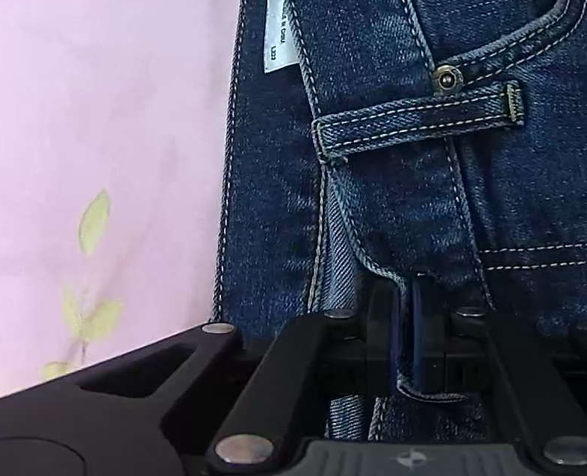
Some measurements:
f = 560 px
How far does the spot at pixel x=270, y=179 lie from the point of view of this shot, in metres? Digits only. 0.151
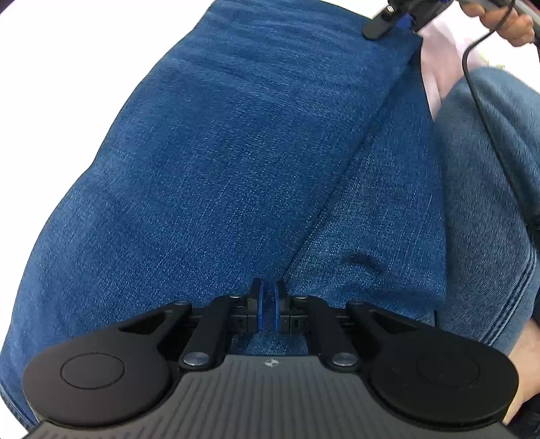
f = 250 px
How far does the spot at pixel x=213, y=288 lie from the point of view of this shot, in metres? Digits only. 0.144
